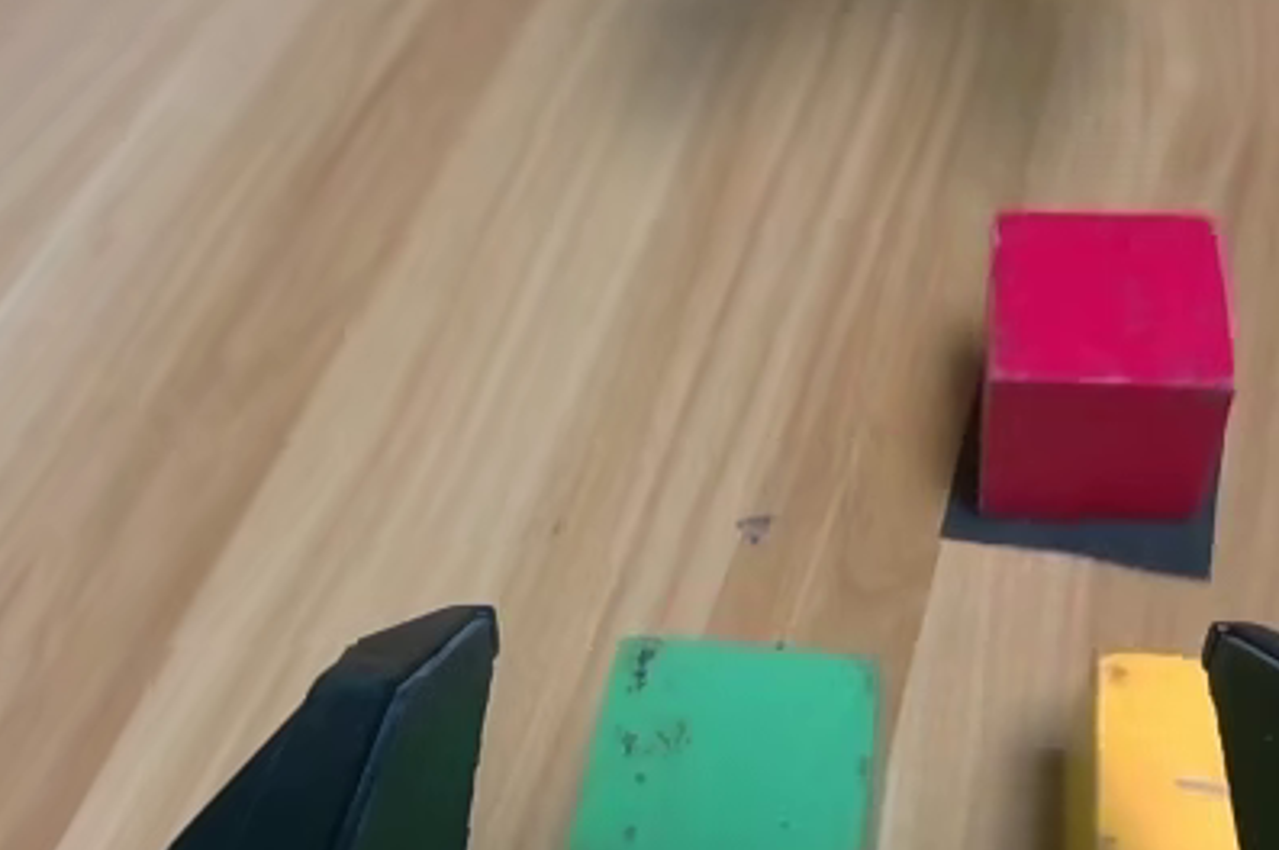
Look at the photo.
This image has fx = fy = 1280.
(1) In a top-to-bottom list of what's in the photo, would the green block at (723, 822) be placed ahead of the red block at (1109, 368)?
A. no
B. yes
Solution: A
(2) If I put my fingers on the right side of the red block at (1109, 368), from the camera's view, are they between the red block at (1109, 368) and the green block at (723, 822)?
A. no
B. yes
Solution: A
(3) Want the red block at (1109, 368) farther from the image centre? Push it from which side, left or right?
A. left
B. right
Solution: A
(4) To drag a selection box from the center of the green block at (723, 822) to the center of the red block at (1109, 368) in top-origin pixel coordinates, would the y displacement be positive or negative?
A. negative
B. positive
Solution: A
